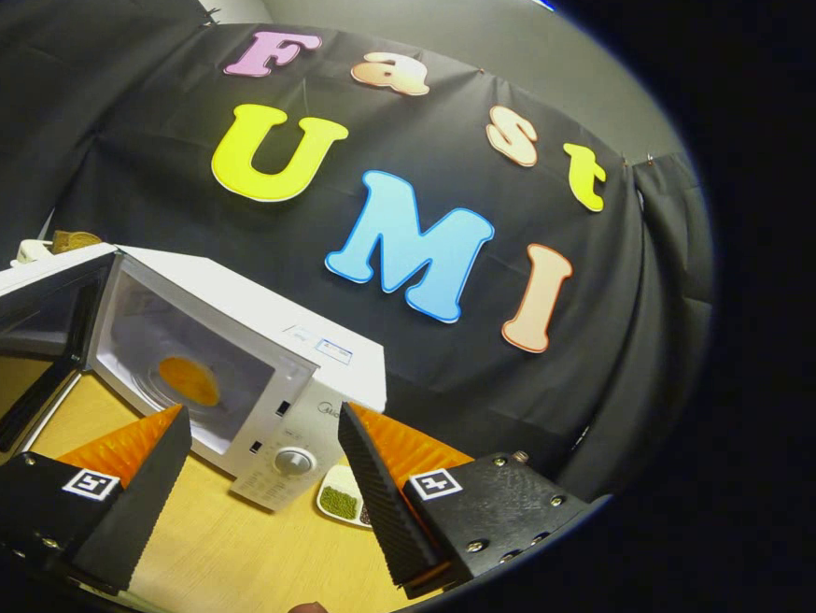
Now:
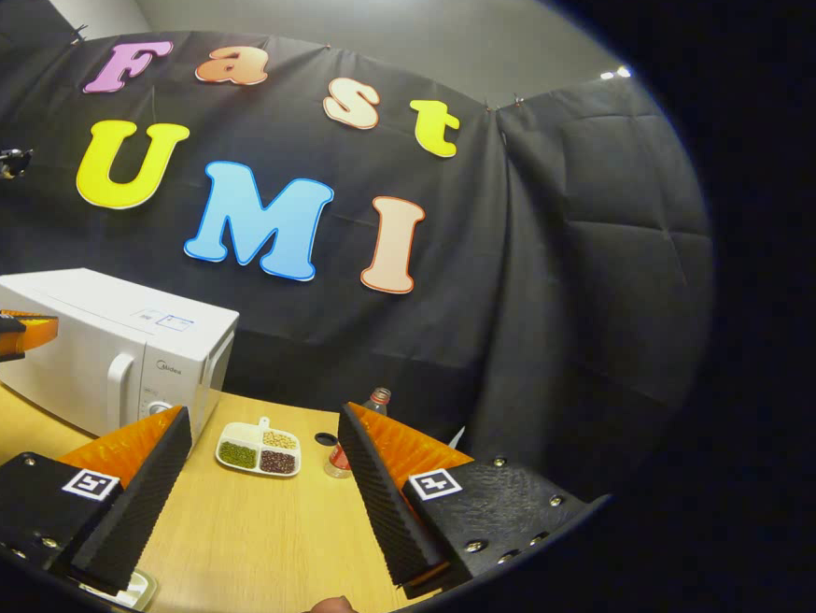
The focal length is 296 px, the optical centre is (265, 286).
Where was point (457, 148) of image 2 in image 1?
[604, 202]
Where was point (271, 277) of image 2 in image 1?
[413, 311]
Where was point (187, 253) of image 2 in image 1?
[327, 267]
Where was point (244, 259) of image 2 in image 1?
[389, 286]
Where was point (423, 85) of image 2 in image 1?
[572, 128]
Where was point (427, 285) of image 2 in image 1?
[558, 347]
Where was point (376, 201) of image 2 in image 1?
[531, 248]
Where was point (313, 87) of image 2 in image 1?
[473, 110]
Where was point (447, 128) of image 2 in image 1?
[596, 179]
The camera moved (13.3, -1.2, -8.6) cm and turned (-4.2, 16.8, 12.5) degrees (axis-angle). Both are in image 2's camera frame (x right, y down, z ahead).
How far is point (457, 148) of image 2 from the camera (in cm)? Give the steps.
Match in image 1: (604, 202)
Lens distortion: too large to triangulate
Depth by eye ≈ 72.0 cm
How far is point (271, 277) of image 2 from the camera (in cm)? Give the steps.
Match in image 1: (413, 311)
Lens distortion: too large to triangulate
Depth by eye ≈ 75.5 cm
